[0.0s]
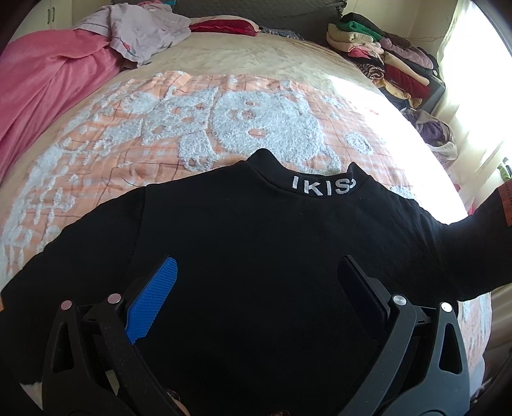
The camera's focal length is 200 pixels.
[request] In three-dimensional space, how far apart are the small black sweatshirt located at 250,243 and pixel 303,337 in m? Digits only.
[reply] 0.090
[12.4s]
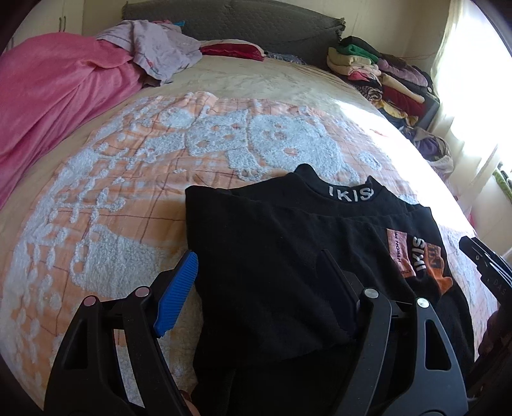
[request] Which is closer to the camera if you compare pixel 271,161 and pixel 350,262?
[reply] pixel 350,262
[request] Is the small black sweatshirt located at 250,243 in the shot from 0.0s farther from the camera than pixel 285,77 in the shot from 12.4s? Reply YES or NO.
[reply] NO
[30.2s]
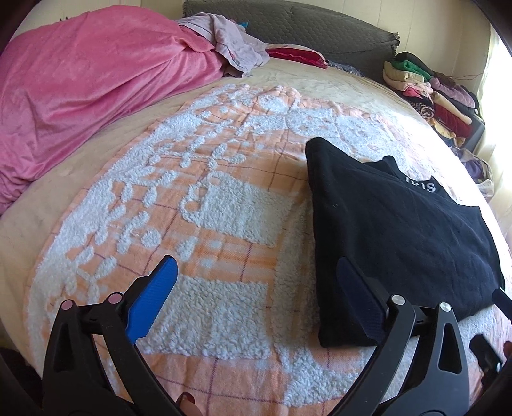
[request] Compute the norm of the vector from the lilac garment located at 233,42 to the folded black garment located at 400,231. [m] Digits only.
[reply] 0.884
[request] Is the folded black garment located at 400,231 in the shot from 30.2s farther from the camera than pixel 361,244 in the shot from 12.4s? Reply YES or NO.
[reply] NO
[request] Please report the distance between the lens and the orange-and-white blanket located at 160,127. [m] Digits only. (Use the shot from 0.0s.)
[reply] 0.249
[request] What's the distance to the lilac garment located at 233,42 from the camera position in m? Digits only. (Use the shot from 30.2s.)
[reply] 0.624
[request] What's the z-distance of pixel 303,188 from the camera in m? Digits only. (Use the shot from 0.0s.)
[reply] 0.207
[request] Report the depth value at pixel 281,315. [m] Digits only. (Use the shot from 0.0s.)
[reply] 0.132
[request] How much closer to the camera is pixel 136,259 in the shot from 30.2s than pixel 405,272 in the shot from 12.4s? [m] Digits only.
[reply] 0.032
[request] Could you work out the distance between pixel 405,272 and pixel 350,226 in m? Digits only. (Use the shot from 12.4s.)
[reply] 0.098
